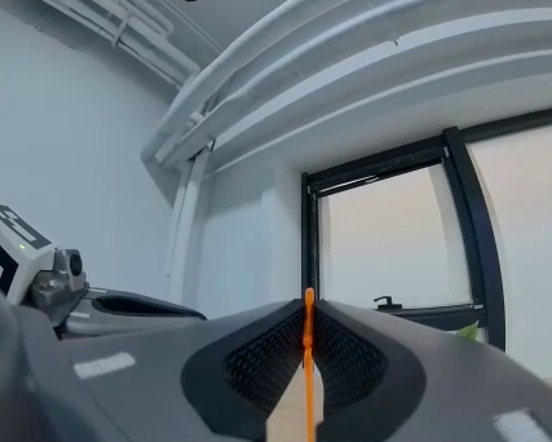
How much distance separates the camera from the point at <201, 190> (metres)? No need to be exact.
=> 1.5 m.
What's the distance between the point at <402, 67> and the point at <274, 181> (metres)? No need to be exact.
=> 0.9 m.
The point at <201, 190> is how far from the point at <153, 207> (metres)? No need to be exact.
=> 0.4 m.
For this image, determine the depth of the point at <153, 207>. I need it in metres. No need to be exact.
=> 1.5 m.
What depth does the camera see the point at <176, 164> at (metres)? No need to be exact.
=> 1.5 m.
